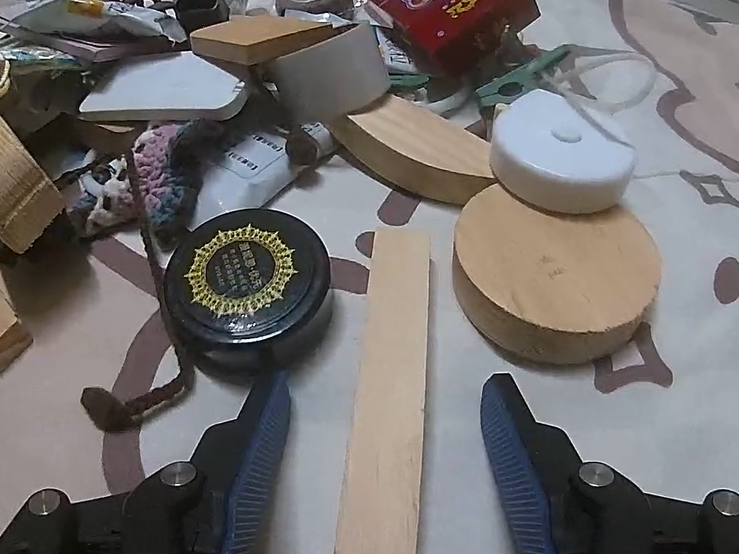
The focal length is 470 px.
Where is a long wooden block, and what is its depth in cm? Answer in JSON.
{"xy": [380, 495], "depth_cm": 9.4}
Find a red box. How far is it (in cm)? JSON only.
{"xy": [452, 4], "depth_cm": 18.8}
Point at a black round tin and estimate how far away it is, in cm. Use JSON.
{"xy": [245, 286], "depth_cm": 12.1}
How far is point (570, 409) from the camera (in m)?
0.12
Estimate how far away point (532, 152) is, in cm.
14.3
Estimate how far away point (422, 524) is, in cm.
9.6
